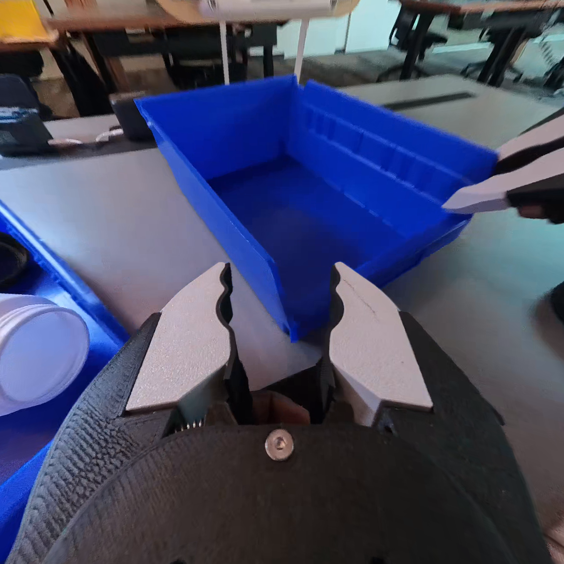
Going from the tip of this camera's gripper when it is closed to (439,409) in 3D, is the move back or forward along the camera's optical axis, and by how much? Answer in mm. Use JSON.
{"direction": "back", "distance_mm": 84}

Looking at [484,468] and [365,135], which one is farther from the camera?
[365,135]

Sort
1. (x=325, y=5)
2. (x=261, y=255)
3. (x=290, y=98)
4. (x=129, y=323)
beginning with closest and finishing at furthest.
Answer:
1. (x=261, y=255)
2. (x=129, y=323)
3. (x=290, y=98)
4. (x=325, y=5)

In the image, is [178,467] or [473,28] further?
[473,28]

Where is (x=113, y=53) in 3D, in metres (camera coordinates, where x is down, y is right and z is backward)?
(-1.147, -0.844, -1.186)

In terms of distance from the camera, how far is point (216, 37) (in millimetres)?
1260

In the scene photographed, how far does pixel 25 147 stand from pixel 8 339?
1.421 feet

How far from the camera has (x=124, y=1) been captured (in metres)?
3.697

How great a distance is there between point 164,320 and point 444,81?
96.3 cm

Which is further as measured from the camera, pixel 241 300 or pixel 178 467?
pixel 241 300

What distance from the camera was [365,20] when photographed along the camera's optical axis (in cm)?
380.4

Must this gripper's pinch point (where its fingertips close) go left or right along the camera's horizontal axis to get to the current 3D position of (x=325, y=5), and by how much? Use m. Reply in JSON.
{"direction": "right", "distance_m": 0.069}

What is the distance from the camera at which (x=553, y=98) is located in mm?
2605

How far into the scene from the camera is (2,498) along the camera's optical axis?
10.1 centimetres

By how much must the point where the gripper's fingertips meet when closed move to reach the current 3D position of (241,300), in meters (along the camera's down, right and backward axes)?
(0.027, -0.037, -0.078)

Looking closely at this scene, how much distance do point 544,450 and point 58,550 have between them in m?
0.245

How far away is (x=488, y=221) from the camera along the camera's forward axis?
0.293 meters

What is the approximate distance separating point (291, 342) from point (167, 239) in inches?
7.29

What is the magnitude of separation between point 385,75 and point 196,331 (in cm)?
409.2

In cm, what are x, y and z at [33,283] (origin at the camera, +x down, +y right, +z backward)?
(0.1, -24.0, -22.9)

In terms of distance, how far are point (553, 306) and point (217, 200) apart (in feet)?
1.013

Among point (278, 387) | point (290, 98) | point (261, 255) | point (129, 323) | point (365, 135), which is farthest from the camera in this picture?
point (290, 98)

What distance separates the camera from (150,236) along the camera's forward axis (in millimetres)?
273

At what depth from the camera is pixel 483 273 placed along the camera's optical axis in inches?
9.56

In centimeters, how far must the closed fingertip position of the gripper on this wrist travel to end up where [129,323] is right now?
15.3

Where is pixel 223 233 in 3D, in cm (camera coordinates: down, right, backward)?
(-4.0, -4.8, -19.7)

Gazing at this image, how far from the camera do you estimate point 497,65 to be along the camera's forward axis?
2.368m
